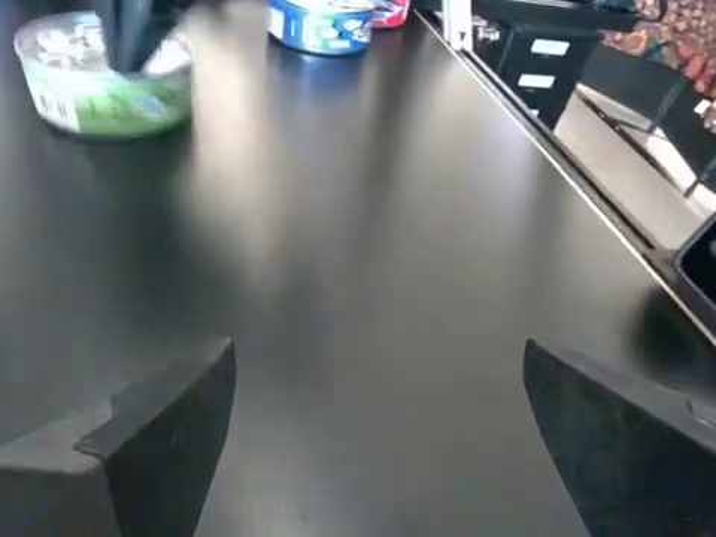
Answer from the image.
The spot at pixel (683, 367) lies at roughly 201 mm from the camera.
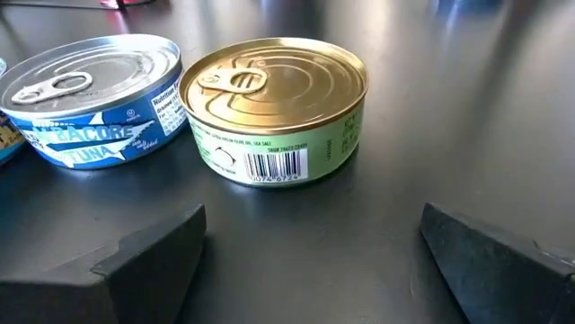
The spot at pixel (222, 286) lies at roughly 100 mm from the camera.
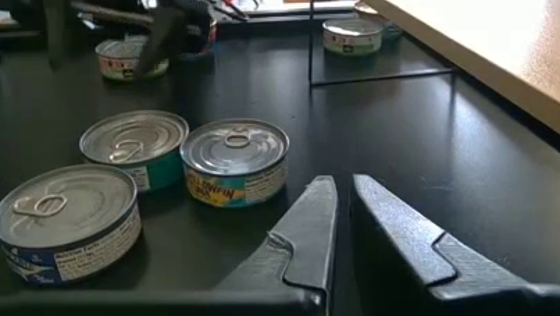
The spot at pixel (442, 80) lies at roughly 539 mm from the camera.
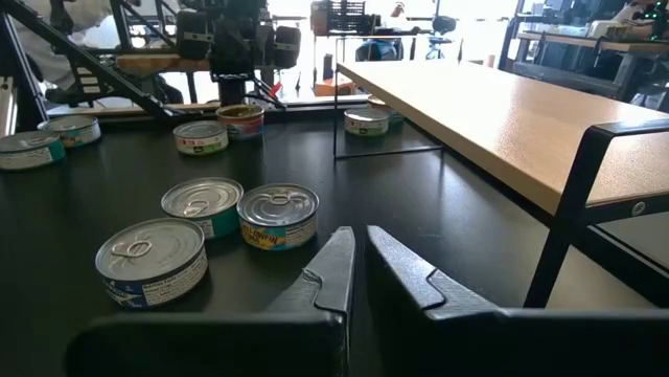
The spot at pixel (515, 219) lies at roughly 384 mm from the camera.
